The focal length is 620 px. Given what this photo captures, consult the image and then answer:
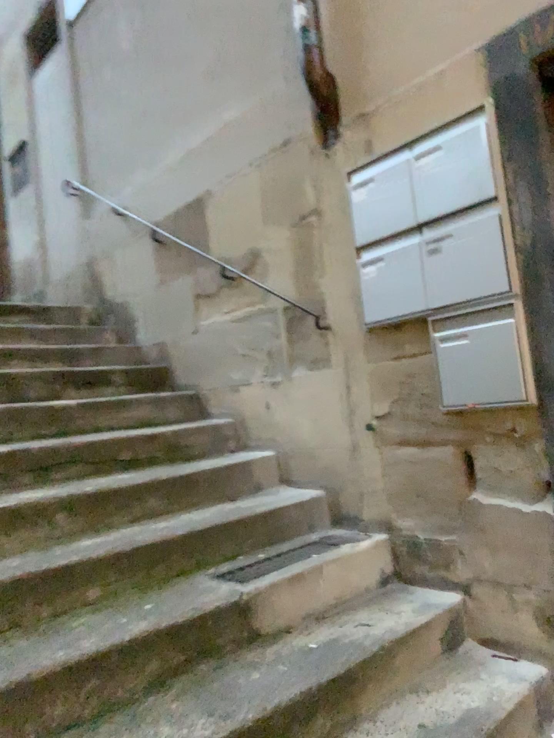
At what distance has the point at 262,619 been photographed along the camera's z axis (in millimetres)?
1877

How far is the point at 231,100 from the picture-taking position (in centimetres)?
318

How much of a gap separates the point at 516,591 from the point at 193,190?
2.56 metres

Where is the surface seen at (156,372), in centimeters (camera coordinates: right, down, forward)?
(-68, 6, 347)

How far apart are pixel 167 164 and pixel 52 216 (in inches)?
54.1

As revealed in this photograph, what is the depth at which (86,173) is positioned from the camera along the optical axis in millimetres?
4410

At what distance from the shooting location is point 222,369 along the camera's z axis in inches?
127

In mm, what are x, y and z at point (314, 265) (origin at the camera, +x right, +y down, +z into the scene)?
(166, -411, 2650)

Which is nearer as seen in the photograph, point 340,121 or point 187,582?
point 187,582

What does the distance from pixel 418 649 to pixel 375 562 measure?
1.28ft

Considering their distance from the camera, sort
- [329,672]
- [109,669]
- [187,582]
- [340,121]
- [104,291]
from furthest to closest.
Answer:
[104,291]
[340,121]
[187,582]
[329,672]
[109,669]

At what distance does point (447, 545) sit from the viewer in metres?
2.14

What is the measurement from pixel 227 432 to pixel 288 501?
24.4 inches

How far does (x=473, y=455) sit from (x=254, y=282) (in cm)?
136

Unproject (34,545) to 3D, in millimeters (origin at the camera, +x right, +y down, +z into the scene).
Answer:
(-744, 568, 1904)

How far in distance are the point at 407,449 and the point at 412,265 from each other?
0.68 metres

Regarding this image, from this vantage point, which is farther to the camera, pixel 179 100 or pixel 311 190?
pixel 179 100

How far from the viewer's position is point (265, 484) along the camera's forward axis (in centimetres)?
271

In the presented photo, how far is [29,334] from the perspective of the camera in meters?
3.61

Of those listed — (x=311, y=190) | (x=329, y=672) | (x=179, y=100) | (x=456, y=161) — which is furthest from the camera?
(x=179, y=100)

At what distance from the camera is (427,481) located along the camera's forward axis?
7.31ft

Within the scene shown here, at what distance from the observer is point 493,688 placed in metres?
1.75

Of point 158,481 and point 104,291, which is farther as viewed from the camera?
point 104,291
